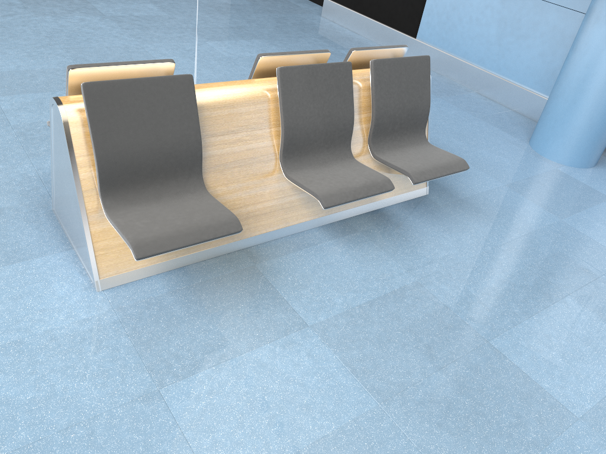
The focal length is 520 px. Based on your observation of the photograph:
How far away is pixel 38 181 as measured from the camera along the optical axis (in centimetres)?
307

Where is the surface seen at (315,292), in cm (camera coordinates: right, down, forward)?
(6, 33, 265)

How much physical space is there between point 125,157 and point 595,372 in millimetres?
2394

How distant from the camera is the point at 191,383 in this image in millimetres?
2100

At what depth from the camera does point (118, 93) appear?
222 cm

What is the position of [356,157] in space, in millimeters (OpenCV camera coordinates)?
(326, -423, 3194)

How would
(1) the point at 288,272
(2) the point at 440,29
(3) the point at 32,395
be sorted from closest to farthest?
1. (3) the point at 32,395
2. (1) the point at 288,272
3. (2) the point at 440,29

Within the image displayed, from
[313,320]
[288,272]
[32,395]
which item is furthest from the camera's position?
[288,272]

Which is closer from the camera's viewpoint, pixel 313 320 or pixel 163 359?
pixel 163 359

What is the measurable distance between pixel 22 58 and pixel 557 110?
456 cm

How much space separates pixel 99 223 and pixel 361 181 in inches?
52.7

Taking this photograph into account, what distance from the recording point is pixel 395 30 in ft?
21.0

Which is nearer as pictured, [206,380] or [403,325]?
[206,380]

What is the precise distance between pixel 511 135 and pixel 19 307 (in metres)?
4.23

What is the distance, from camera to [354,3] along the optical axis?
290 inches

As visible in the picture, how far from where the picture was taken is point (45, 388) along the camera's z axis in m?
1.98

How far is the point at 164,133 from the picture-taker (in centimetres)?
237

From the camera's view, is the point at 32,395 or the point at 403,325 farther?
the point at 403,325

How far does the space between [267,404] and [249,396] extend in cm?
8

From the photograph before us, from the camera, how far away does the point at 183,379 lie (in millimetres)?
2107

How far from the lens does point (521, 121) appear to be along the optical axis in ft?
17.0

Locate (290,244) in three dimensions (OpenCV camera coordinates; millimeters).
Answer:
(-68, 98, 2953)

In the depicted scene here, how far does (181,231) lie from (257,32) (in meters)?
4.69
